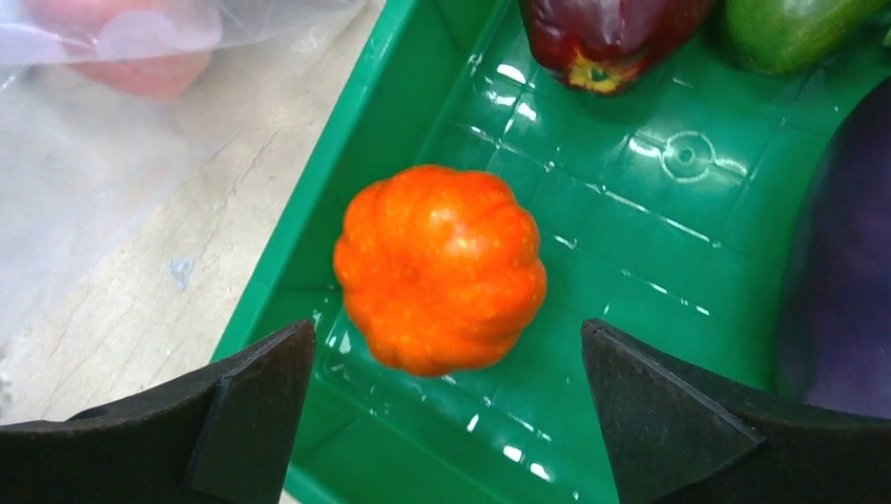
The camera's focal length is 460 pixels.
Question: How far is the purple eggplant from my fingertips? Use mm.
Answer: approx. 119 mm

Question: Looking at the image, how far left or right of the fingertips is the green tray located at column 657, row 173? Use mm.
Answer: 90 mm to the right

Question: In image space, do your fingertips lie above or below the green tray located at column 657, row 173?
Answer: below

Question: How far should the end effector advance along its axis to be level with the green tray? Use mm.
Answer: approx. 78 mm

